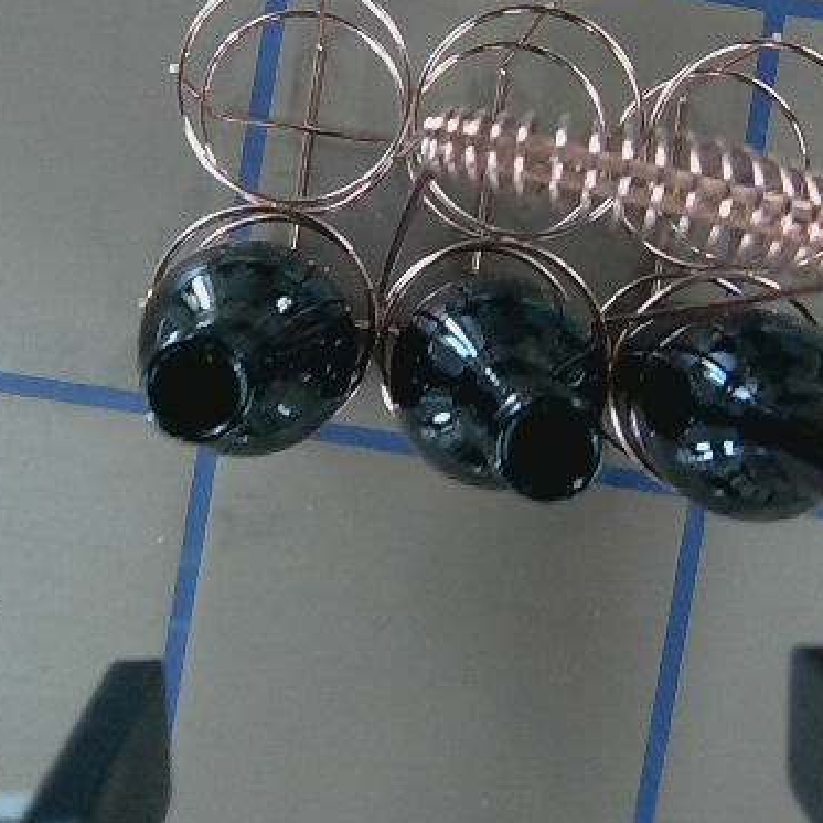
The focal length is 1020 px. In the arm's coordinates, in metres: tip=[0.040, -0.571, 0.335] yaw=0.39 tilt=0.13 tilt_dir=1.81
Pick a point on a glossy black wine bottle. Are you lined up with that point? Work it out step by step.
Glossy black wine bottle: at (250, 336)
Spot straight below the gripper: (411, 443)
Gap right in the image ≈ -0.046 m
Gap up in the image ≈ 0.054 m
Image right, in the arm's axes = (cos(yaw), sin(yaw)) = (cos(0.39), sin(0.39)) = (0.925, 0.380)
Image up, in the arm's axes = (-sin(yaw), cos(yaw)) = (-0.380, 0.925)
Move = gap right · image right + gap up · image up = -0.046 · (0.925, 0.380) + 0.054 · (-0.380, 0.925) = (-0.063, 0.032) m
New position = tip + move = (0.040, -0.571) + (-0.063, 0.032) = (-0.023, -0.539) m
Length of the move = √((-0.063)² + 0.032²) = 0.071 m
Lined up (within 0.02 m)? 0.071 ≥ 0.02, so no
